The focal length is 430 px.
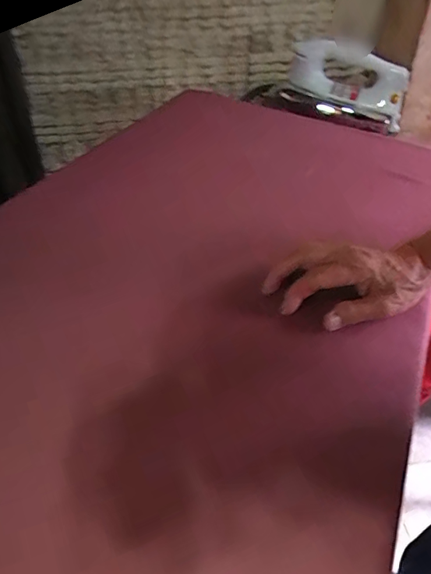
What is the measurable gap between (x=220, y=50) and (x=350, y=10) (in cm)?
26.8

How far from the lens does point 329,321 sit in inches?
14.96

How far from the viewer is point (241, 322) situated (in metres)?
0.373

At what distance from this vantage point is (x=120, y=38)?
822 mm

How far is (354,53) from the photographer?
35.84 inches

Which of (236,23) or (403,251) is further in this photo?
(236,23)

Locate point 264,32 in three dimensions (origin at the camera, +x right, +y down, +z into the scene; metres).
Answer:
(0.097, -0.501, 0.845)

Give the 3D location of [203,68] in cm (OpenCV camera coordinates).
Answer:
(-2.5, -45.4, 89.2)

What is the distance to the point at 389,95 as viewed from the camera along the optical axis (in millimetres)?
746

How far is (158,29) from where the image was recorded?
0.793 meters

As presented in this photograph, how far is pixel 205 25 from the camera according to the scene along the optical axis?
830 millimetres

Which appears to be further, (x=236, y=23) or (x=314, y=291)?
(x=236, y=23)

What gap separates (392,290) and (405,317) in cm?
2.9

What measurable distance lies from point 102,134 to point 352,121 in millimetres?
534

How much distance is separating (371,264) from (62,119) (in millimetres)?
786

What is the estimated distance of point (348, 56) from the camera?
904 mm

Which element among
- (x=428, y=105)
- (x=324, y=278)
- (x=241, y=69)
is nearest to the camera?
(x=324, y=278)

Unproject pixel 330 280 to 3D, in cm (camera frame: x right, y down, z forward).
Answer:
(10.2, -0.5, 38.3)

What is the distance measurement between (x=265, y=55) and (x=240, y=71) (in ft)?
0.281

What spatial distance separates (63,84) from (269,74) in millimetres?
411

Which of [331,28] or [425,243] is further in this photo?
[331,28]

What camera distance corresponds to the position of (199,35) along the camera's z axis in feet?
2.710

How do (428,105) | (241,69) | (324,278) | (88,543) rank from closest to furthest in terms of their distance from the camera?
(88,543)
(324,278)
(428,105)
(241,69)
